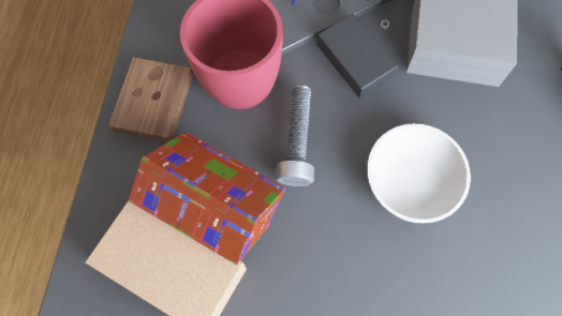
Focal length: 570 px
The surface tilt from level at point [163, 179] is 44 deg.
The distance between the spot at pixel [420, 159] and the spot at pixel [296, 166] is 13.6cm.
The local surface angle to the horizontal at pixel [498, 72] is 90 deg.
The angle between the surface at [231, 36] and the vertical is 9 deg.
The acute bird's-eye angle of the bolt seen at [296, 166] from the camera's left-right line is 85 deg.
